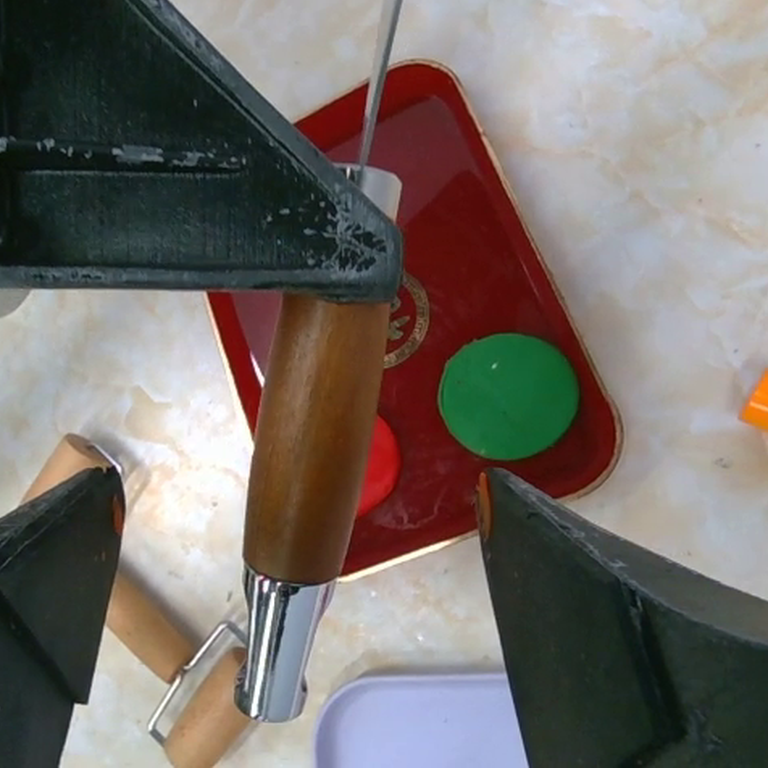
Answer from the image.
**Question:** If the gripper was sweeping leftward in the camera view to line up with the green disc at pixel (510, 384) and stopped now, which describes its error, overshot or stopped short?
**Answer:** overshot

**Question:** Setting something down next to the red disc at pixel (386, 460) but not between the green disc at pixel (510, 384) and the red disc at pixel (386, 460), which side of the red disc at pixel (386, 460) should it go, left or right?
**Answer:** left

